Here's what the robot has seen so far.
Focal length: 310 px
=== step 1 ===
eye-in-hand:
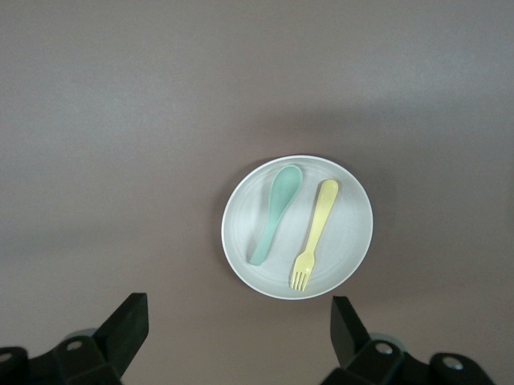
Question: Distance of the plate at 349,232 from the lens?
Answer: 16.9 inches

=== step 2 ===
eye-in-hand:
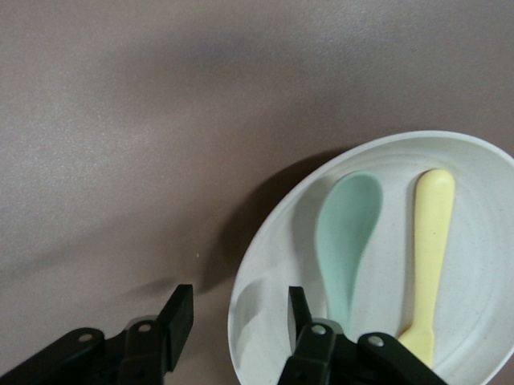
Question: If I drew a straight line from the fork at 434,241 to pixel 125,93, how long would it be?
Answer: 7.3 inches

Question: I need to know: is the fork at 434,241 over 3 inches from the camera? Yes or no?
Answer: yes

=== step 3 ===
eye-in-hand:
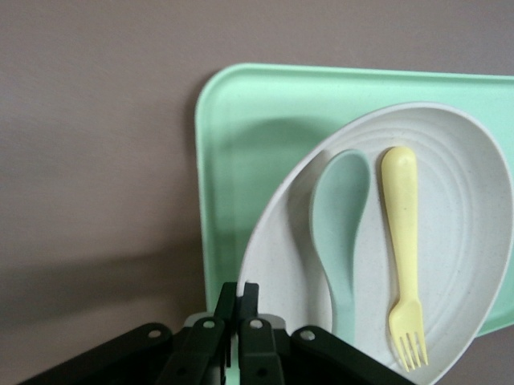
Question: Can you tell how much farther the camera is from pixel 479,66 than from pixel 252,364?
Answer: 6.9 inches

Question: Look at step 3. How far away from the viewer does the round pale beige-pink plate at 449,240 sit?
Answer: 8.6 inches

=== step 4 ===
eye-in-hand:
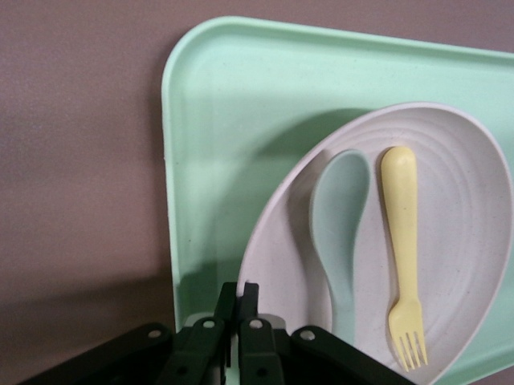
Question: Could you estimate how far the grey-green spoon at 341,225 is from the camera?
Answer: 6.5 inches

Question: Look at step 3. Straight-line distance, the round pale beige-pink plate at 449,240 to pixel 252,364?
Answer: 7.3 inches

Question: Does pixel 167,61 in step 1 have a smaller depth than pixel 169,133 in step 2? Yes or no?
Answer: no

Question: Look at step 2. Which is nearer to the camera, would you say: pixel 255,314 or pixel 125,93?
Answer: pixel 125,93

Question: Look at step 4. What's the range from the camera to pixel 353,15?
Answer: 6.6 inches

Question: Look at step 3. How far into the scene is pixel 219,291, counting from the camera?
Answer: 8.6 inches

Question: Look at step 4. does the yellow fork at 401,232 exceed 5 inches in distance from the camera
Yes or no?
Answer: yes

